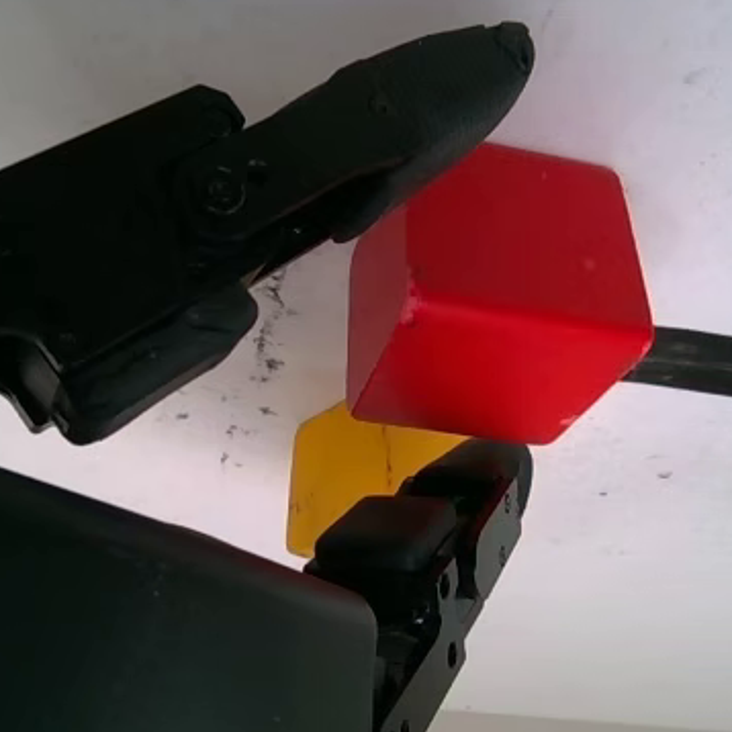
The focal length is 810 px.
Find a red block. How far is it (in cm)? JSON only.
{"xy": [497, 293], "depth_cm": 14.5}
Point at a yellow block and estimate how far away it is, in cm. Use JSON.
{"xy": [348, 461], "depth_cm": 25.0}
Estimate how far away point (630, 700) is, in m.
0.690
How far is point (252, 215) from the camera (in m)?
0.089
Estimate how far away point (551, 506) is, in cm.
33.6
